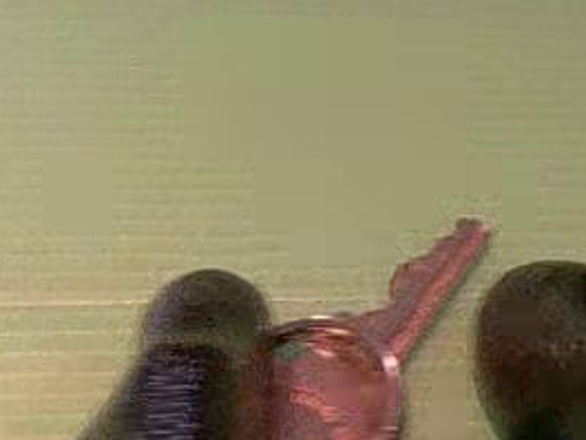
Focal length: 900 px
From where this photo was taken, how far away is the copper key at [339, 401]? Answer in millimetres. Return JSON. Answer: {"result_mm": 105}
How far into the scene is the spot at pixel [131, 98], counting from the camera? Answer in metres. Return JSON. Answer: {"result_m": 0.14}
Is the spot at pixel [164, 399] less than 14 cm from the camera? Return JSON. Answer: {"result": true}
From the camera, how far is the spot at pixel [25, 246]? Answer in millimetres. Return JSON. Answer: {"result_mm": 124}
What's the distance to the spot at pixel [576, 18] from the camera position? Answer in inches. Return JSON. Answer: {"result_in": 7}
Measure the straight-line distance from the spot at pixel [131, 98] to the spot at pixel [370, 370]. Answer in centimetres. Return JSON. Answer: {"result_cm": 6}
